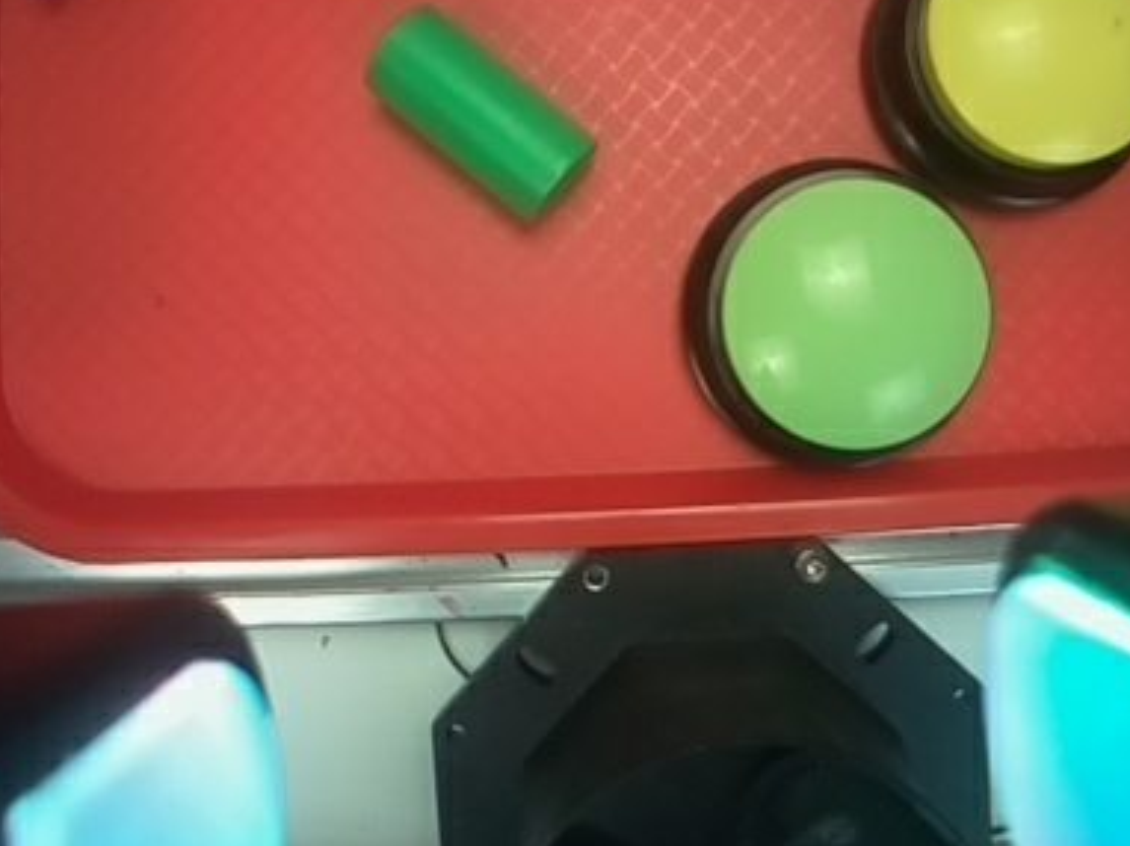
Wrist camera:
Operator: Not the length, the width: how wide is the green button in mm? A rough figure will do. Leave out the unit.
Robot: 71
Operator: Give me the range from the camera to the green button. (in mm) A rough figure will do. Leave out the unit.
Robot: 253
